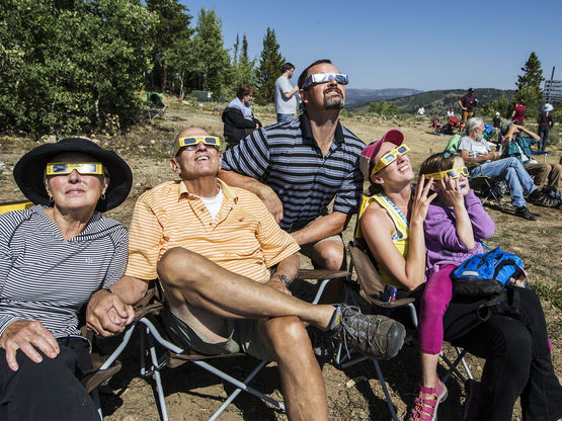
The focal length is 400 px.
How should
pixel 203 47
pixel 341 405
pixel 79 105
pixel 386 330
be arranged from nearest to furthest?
pixel 386 330 → pixel 341 405 → pixel 79 105 → pixel 203 47

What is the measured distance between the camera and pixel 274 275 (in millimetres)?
2661

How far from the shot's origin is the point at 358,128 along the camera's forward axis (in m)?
17.1

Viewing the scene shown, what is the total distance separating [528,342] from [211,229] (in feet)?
6.31

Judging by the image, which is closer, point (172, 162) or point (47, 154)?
point (47, 154)

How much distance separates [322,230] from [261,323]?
1.25 meters

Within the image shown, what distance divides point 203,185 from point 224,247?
44 centimetres

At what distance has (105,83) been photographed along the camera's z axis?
9696 millimetres

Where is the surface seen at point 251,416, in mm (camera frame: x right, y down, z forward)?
(-181, 1283, 2501)

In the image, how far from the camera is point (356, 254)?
2630mm

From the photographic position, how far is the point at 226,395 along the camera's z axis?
2.71 meters

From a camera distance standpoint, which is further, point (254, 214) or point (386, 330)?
point (254, 214)

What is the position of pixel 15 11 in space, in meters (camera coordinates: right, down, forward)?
(-5.39, -4.05, 8.33)

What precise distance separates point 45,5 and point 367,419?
1007cm

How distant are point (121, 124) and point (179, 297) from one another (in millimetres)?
10188

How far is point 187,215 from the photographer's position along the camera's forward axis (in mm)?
2553

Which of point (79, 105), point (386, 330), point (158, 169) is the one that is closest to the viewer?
point (386, 330)

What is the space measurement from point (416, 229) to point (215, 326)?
1.41 metres

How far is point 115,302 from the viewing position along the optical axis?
2104 millimetres

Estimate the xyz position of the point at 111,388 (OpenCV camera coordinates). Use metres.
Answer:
(-1.13, 1.19, 2.72)

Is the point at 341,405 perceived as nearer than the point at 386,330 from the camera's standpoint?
No

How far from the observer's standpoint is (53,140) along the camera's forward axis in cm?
949

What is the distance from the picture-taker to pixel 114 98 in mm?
10386
